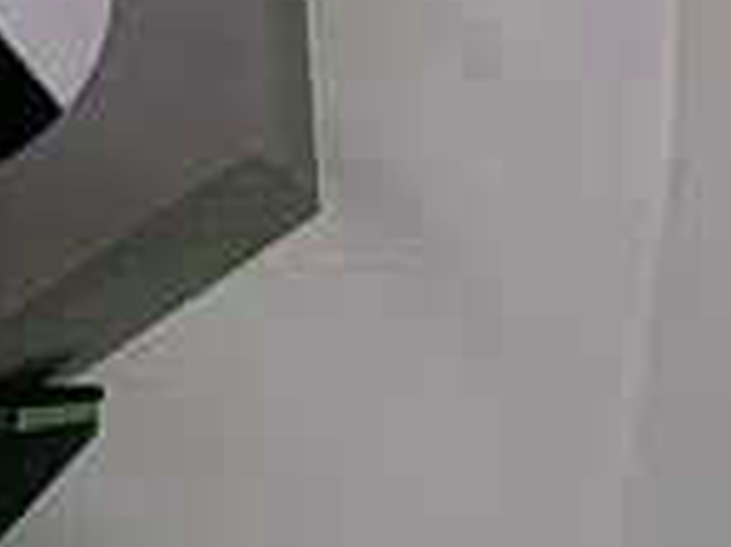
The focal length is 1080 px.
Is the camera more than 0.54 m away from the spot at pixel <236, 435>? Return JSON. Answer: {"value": false}
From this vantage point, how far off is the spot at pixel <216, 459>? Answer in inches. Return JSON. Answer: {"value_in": 14.9}
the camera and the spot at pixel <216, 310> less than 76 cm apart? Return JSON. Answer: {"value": true}
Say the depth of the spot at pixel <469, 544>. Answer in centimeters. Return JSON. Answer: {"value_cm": 44.2}
